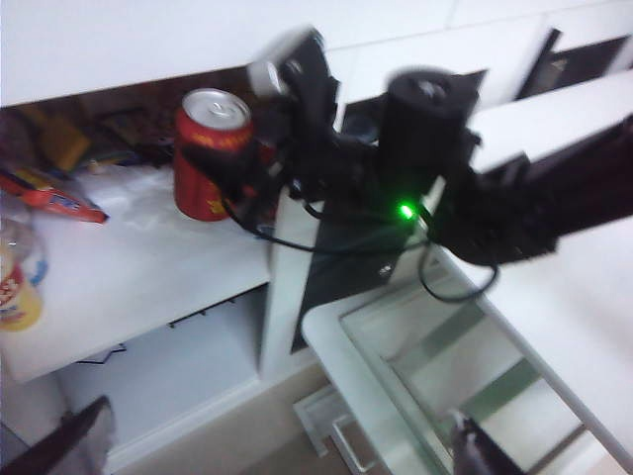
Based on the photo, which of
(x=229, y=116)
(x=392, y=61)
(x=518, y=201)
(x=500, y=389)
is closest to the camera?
(x=518, y=201)

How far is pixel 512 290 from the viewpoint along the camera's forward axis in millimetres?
453

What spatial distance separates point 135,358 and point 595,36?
1128mm

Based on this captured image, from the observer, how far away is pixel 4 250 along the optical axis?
0.560 m

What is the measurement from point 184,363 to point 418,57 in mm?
860

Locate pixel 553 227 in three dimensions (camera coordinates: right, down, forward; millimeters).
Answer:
(150, -8, 296)

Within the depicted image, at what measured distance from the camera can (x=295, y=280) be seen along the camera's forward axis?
2.579 feet

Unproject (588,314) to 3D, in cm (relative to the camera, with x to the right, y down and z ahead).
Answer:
(26.2, 7.5, 44.7)

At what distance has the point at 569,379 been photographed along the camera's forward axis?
15.67 inches

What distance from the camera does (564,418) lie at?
2.458 ft

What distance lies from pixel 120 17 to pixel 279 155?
15.2cm

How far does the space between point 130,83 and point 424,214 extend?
263mm

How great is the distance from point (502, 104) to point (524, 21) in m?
0.153

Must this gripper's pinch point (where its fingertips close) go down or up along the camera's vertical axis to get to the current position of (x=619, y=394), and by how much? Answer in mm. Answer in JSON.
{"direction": "down", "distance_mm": 98}

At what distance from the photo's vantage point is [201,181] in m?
0.416

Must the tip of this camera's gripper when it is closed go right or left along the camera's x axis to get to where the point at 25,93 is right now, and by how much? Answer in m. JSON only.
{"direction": "left", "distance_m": 0.213}

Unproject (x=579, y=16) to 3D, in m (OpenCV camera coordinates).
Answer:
(0.381, -0.333, 0.673)

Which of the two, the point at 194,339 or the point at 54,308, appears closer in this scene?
the point at 54,308

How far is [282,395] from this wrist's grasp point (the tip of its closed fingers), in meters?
1.118

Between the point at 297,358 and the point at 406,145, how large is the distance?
86.8 cm

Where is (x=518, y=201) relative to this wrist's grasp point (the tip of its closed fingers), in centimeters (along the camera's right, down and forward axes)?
(13.9, -6.3, 20.8)

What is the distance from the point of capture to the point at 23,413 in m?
0.623

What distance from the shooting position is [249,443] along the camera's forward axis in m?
1.062

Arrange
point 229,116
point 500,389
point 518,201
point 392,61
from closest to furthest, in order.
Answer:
point 518,201
point 229,116
point 392,61
point 500,389

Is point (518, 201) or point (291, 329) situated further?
point (291, 329)

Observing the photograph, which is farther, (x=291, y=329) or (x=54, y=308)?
(x=291, y=329)

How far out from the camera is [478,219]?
0.319m
